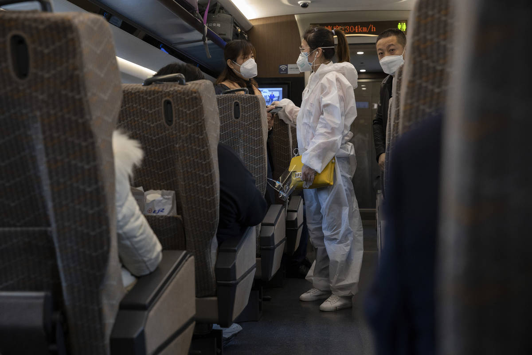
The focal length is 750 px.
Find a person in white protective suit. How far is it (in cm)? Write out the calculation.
Pixel: (316, 152)
Endpoints: (321, 27), (335, 308)
Apparent size = sqrt((335 - 321)**2 + (308 - 27)**2) = 281 px
Actual size ~ 170.5 cm
Distance = focal length * actual size / apparent size = 750 * 170.5 / 281 = 455.1 cm
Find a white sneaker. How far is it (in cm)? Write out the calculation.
Pixel: (336, 303)
Endpoints: (319, 306), (351, 301)
Apparent size = sqrt((351 - 319)**2 + (306 - 301)**2) = 32 px
Actual size ~ 19.2 cm
Distance = focal length * actual size / apparent size = 750 * 19.2 / 32 = 450.0 cm
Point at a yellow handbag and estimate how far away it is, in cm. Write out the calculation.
Pixel: (318, 178)
Endpoints: (288, 170), (333, 177)
Apparent size = sqrt((333 - 288)**2 + (177 - 170)**2) = 46 px
Actual size ~ 27.0 cm
Distance = focal length * actual size / apparent size = 750 * 27.0 / 46 = 440.2 cm
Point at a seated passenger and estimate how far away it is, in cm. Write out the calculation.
Pixel: (232, 190)
Endpoints: (196, 67), (241, 329)
Apparent size = sqrt((241 - 196)**2 + (329 - 67)**2) = 266 px
Actual size ~ 122.0 cm
Distance = focal length * actual size / apparent size = 750 * 122.0 / 266 = 344.0 cm
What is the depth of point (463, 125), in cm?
179.6
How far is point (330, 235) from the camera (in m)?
4.567
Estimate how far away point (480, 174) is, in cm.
179.3
